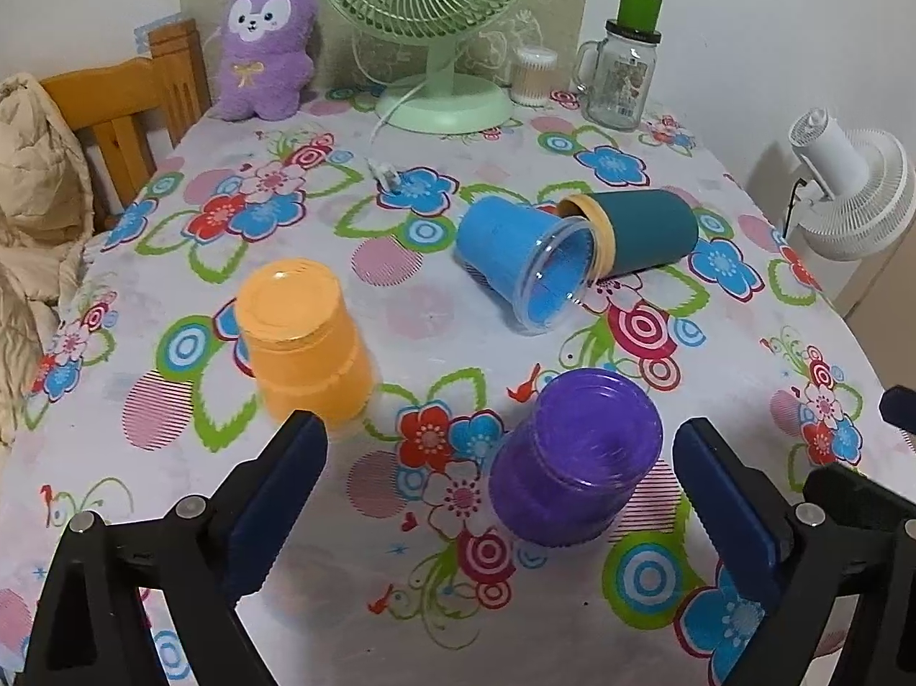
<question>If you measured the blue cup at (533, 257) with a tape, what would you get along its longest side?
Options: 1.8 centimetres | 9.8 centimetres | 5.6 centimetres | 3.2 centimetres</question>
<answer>9.8 centimetres</answer>
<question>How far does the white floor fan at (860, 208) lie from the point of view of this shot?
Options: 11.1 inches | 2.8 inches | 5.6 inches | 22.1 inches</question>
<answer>22.1 inches</answer>
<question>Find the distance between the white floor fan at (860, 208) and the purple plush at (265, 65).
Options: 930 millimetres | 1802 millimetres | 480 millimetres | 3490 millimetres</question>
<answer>930 millimetres</answer>
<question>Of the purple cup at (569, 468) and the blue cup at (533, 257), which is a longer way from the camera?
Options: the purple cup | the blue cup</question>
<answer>the blue cup</answer>
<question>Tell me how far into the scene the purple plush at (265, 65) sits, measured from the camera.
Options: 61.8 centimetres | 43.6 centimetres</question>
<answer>43.6 centimetres</answer>
